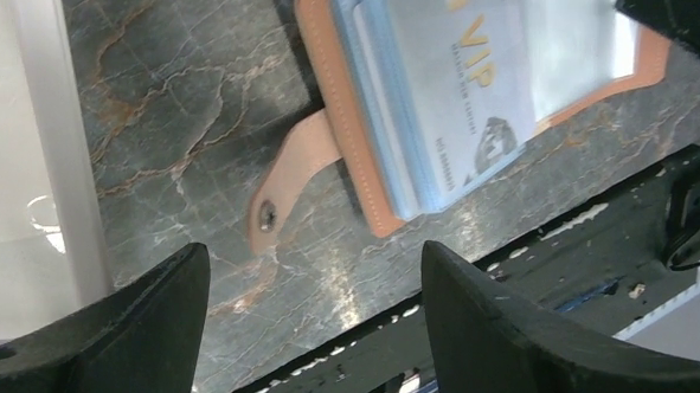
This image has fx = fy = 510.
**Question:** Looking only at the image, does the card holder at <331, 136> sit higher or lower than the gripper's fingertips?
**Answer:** Higher

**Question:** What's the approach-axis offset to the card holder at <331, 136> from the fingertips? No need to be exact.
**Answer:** Approximately 6 cm

